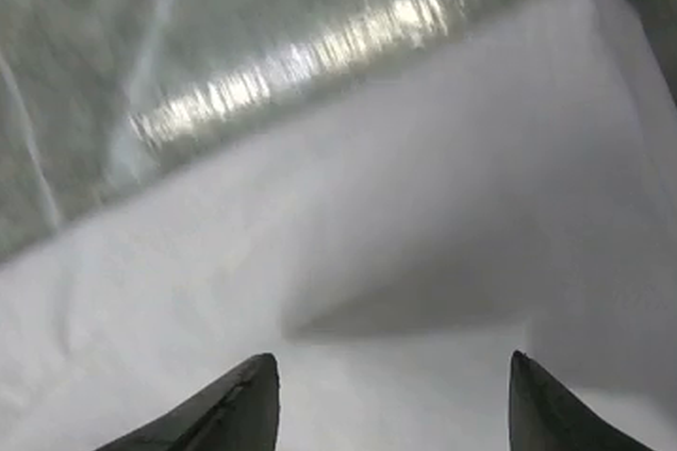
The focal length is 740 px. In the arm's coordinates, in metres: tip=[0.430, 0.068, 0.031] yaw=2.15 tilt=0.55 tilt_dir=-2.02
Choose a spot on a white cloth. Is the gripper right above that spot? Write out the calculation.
White cloth: pixel (500, 199)
Going straight down, the gripper lands at: (417, 335)
Offset right in the picture ≈ 0.017 m
Offset up in the picture ≈ 0.033 m
Picture right, in the arm's axes = (cos(yaw), sin(yaw)) = (cos(2.15), sin(2.15)) = (-0.547, 0.837)
Picture up, in the arm's axes = (-sin(yaw), cos(yaw)) = (-0.837, -0.547)
Move = offset right × picture right + offset up × picture up = 0.017 × (-0.547, 0.837) + 0.033 × (-0.837, -0.547) = (-0.037, -0.004) m
Target = tip + move = (0.430, 0.068) + (-0.037, -0.004) = (0.393, 0.064) m
Length of the move = √((-0.037)² + (-0.004)²) = 0.037 m
Lined up (within 0.02 m)? 0.037 ≥ 0.02, so no
